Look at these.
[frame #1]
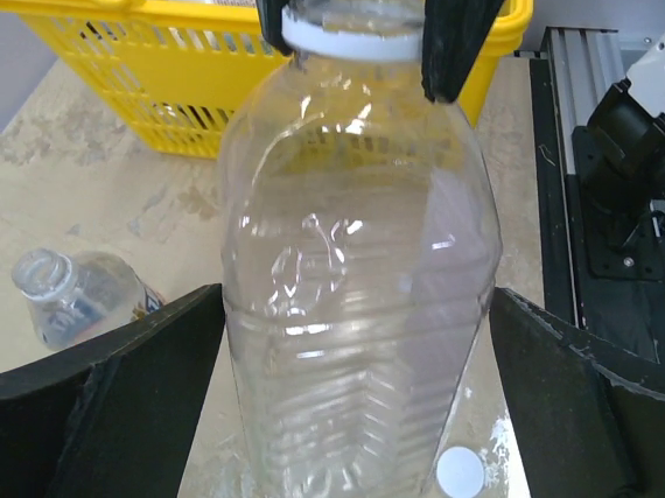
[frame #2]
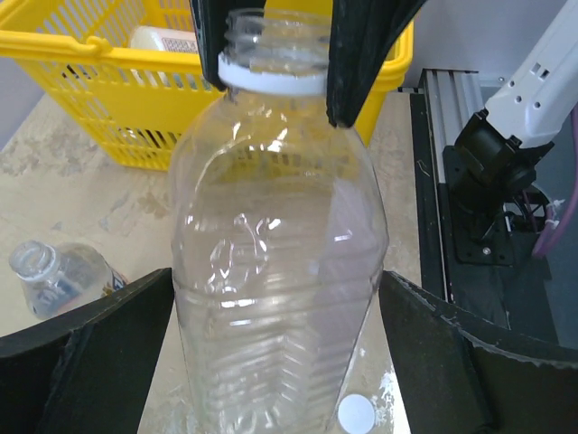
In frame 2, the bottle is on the left.
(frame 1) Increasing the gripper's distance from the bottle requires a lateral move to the right.
